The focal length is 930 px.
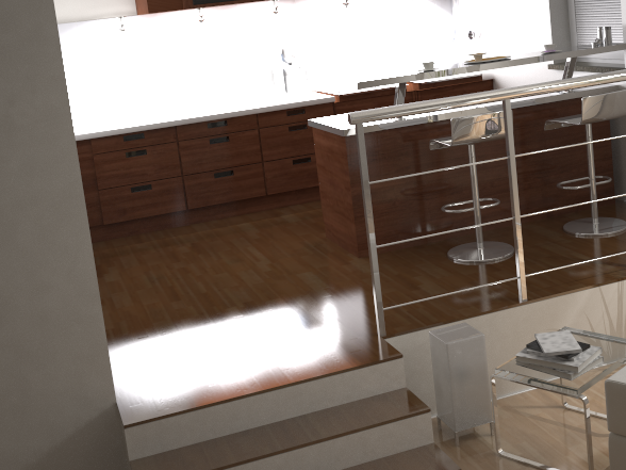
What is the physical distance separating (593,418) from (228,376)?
1.67 metres

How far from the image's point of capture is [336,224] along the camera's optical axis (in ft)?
19.5

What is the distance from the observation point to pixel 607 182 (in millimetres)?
5625

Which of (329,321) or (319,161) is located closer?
(329,321)

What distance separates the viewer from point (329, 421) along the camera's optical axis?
395 centimetres

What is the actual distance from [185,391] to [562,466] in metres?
1.60

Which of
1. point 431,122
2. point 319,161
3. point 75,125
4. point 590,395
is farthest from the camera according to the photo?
point 75,125

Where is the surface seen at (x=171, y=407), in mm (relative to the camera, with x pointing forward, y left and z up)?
(3911, 569, -692)

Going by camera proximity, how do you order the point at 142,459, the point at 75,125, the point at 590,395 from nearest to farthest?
the point at 142,459, the point at 590,395, the point at 75,125

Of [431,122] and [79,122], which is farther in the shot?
[79,122]

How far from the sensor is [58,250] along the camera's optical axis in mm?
3834

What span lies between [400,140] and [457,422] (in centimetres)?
196

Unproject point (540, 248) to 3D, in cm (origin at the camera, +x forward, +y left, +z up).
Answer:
(538, -132, -8)

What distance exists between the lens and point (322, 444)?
3816 mm

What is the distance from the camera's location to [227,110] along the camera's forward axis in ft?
23.2

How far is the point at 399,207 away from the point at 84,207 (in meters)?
2.35

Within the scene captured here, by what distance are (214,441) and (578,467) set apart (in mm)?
1500

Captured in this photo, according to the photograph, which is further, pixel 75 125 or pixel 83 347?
pixel 75 125

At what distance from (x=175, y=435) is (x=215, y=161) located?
339 cm

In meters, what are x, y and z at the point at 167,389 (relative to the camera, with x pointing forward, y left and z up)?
(4.10, 0.62, -0.65)

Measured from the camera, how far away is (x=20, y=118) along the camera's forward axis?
3.68 meters

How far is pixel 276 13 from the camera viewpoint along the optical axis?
23.1 feet

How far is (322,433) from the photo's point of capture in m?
3.86
